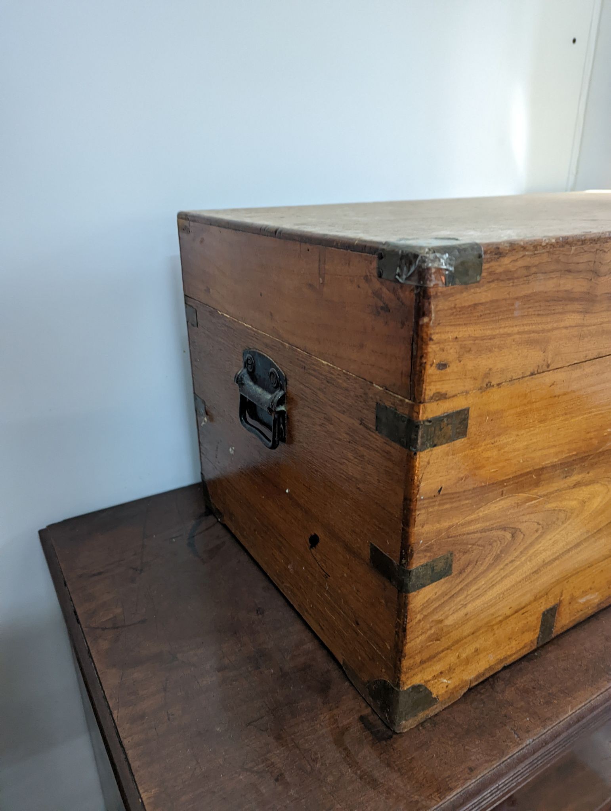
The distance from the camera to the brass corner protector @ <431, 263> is 53.0cm.
